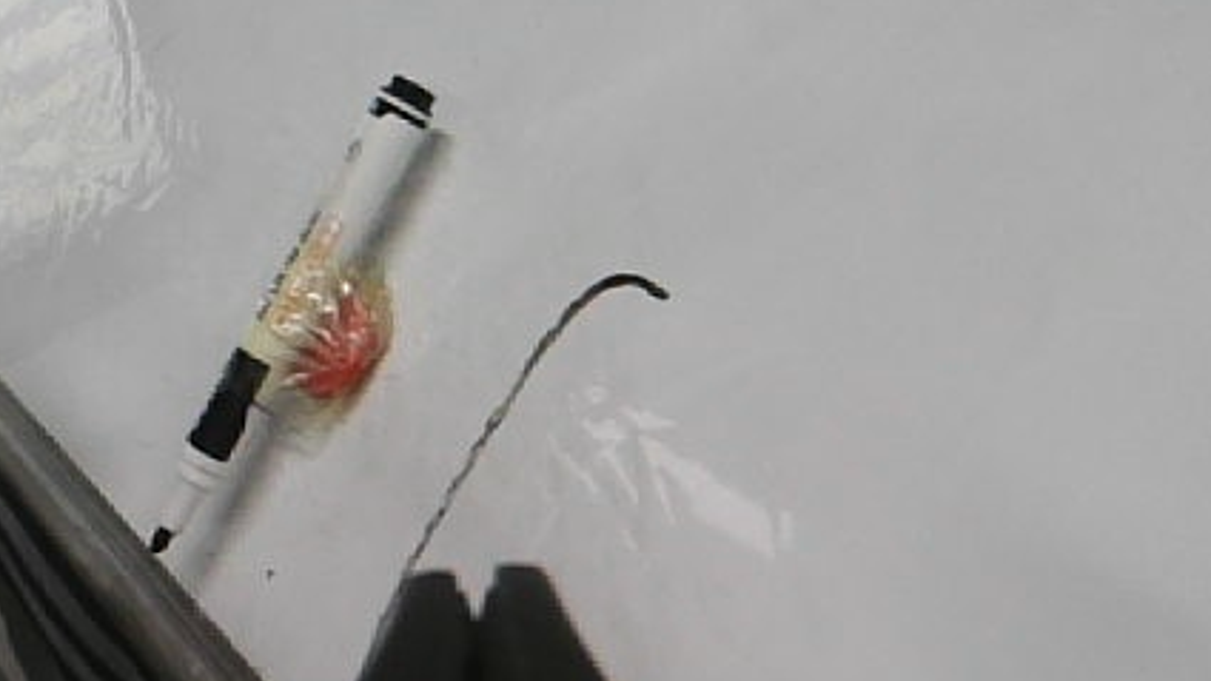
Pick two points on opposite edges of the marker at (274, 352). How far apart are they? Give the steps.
Real span ≈ 13.6 cm
Edge pixels: (167, 546), (420, 90)
Span in the image = √((420 − 167)² + (546 − 90)²) = 521 px
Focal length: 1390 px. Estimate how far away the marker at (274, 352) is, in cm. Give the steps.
Distance from the camera = focal length × real span / span in the image = 1390 × 13.6 / 521 = 36.3 cm
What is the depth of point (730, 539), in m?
0.277
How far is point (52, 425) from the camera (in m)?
0.458
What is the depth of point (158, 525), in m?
0.365
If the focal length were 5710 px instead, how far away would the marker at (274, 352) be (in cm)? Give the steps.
Distance from the camera = focal length × real span / span in the image = 5710 × 13.6 / 521 = 149.1 cm
